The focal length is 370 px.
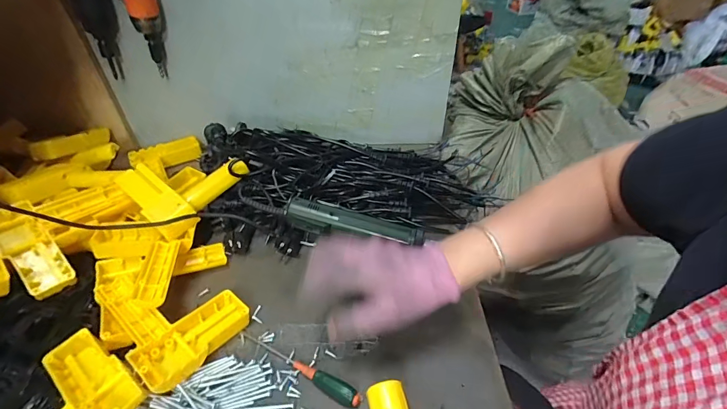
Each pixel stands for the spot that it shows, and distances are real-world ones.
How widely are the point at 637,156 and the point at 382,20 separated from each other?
1.381 feet

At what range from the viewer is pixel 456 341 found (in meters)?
0.411

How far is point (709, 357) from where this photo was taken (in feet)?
0.637

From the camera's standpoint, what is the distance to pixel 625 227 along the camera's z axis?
379mm

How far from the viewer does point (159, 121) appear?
687mm

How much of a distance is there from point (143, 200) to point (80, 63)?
0.308 m

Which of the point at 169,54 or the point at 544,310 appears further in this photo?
the point at 544,310

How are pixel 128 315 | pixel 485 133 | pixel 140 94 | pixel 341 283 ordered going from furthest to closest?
pixel 485 133, pixel 140 94, pixel 128 315, pixel 341 283

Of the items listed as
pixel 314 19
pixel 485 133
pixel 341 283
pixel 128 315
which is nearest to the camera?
pixel 341 283

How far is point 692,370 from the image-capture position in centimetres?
19.9

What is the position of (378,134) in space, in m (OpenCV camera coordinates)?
(0.029, -0.135, 0.707)

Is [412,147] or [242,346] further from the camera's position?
[412,147]

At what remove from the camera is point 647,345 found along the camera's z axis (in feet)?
0.763

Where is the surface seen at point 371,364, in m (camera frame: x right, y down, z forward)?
(0.009, 0.171, 0.393)

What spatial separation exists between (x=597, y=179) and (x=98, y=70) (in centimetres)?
74.1

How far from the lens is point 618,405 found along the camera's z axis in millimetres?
235

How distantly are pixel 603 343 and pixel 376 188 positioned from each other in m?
0.746

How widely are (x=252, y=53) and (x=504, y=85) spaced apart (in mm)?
459

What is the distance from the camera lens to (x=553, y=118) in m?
0.668

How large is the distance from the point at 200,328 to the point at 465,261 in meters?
0.297

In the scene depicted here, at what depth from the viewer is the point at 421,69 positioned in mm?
630

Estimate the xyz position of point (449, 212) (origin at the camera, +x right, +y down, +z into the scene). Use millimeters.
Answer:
(131, 13, 564)

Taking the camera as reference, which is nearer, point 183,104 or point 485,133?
point 183,104
